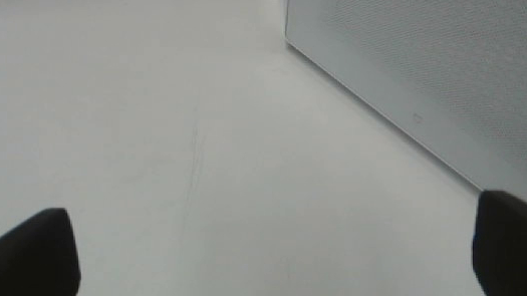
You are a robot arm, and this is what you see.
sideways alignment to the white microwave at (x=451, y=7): 5.1 in to the right.
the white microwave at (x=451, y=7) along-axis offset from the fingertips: 10.4 in.
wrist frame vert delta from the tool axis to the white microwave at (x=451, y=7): 0.6 in up.
